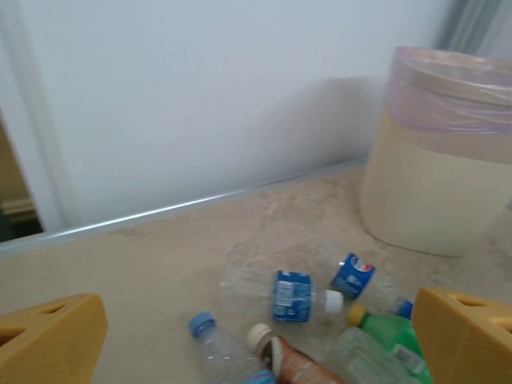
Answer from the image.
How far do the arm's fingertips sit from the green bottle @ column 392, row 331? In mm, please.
345 millimetres
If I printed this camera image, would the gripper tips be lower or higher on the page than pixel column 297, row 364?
higher
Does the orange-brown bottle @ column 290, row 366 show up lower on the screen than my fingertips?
yes
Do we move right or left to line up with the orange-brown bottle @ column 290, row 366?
right
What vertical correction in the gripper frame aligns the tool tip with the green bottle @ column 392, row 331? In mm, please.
down by 239 millimetres
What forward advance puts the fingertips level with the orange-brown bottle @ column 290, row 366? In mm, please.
147 millimetres
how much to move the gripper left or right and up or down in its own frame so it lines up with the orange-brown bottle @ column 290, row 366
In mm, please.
right by 39 millimetres, down by 244 millimetres
